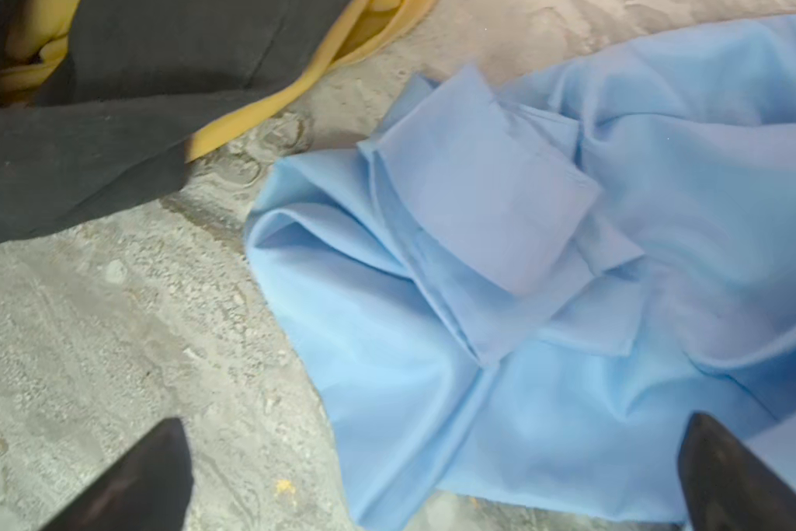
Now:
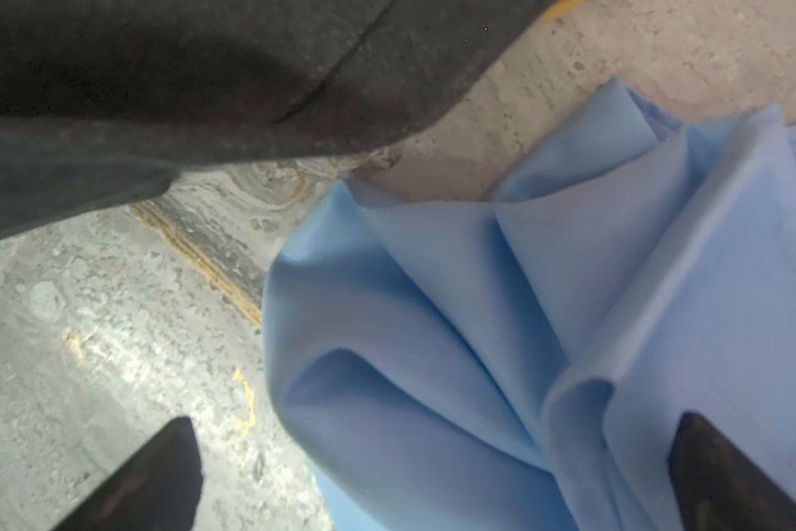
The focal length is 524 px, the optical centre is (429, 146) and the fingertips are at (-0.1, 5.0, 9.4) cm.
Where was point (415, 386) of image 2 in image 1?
[323, 232]
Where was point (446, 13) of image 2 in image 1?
[295, 37]
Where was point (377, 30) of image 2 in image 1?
[270, 51]
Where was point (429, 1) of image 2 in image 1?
[288, 34]
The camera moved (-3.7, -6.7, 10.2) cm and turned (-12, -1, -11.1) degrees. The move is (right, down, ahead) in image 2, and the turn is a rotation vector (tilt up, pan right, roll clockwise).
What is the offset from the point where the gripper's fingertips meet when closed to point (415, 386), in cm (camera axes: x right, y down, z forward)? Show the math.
Same point in image 1: (323, 232)
Lens distortion: small
Corrected for the turn = (323, 232) rotated by (12, 1, 11.1) degrees = (329, 101)
Parallax in y = 101 − 386 = -285 px
Pixels from centre = 101 − 146 = -45 px
Depth = (focal length × move down − pixels from centre × move ahead) / parallax = (524 × (-6.7) − (-45) × 10.2) / (-285) = (-3510.8 − (-459)) / (-285) = -3051.8 / (-285) = 10.7 cm
Right of the camera ≈ -0.3 cm
Down from the camera ≈ 4.6 cm
From the fingertips = (right, down, depth) − fingertips = (-0.3, 4.6, 10.7) − (-0.1, 5.0, 9.4) = (-0.2, -0.4, 1.3) cm
Between the fingers? maybe
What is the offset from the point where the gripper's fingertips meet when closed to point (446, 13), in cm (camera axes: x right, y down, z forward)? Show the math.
Same point in image 1: (295, 37)
Lens distortion: small
Corrected for the turn = (295, 37) rotated by (12, 1, 11.1) degrees = (331, -109)
Parallax in y = -109 − 13 = -122 px
Pixels from centre = -109 − 146 = -255 px
Depth = (focal length × move down − pixels from centre × move ahead) / parallax = (524 × (-6.7) − (-255) × 10.2) / (-122) = (-3510.8 − (-2601)) / (-122) = -909.8 / (-122) = 7.5 cm
Right of the camera = (x − centre x) × depth / focal length = (446 − 429) × 7.5 / 524 = 0.2 cm
Down from the camera = (y − centre y) × depth / focal length = (13 − 146) × 7.5 / 524 = -1.9 cm
From the fingertips = (right, down, depth) − fingertips = (0.2, -1.9, 7.5) − (-0.1, 5.0, 9.4) = (0.3, -6.9, -1.9) cm
Between the fingers? no
